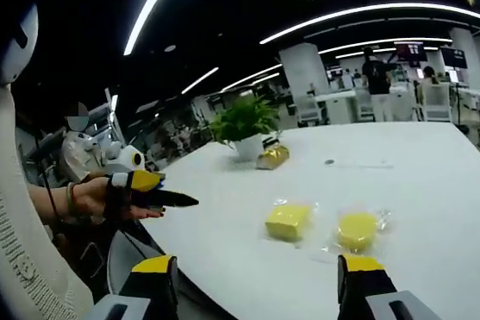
If the yellow silicone block at pixel x=285, y=223 and the green plant swapped places, would the yellow silicone block at pixel x=285, y=223 end up closer to the camera than it is now?
no

Is the statement that the yellow silicone block at pixel x=285, y=223 outsizes the green plant in real life untrue?
yes

In a camera frame with z pointing forward, is the z-offset from the yellow silicone block at pixel x=285, y=223 to the green plant negative or positive?
positive

